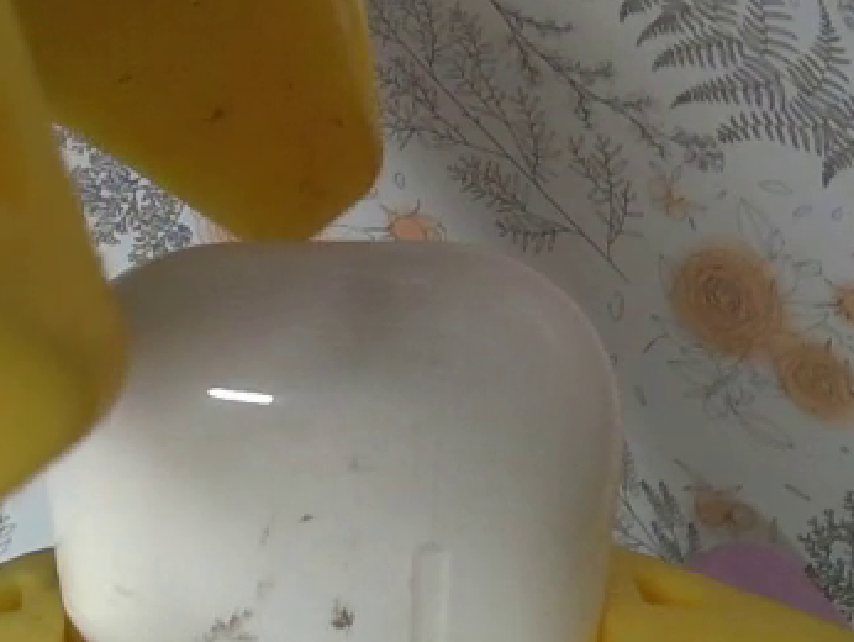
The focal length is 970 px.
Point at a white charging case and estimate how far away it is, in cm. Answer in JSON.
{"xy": [334, 514], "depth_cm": 6.2}
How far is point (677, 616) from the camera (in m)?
0.075
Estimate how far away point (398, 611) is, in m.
0.064
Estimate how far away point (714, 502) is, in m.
0.322
